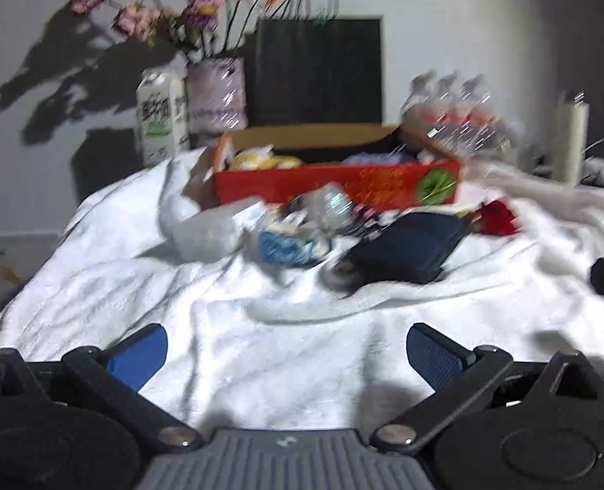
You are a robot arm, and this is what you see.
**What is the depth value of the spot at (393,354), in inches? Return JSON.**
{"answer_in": 9.6}

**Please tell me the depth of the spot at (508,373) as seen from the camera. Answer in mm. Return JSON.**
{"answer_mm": 84}

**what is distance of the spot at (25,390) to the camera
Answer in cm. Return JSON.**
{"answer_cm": 6.2}

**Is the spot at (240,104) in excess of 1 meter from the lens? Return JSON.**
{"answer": false}

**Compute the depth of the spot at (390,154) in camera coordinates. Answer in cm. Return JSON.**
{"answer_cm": 59.8}

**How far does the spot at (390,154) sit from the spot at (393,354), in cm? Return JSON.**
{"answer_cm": 42.7}

